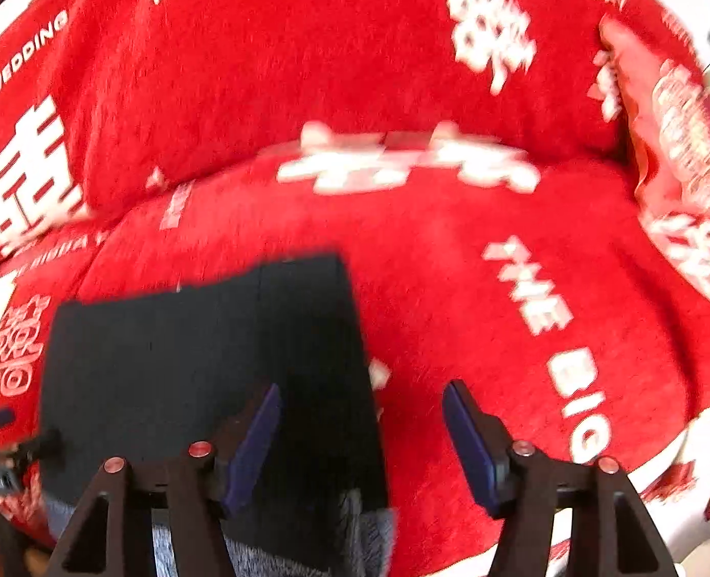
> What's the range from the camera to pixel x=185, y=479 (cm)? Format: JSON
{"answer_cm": 5.9}
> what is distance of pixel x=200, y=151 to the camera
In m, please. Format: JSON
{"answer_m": 0.398}
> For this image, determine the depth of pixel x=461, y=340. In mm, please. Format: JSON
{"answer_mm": 232}
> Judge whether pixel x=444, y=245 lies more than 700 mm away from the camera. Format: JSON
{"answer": false}
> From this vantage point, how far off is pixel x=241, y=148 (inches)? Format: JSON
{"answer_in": 16.3}
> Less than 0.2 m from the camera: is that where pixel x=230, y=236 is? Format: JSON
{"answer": false}
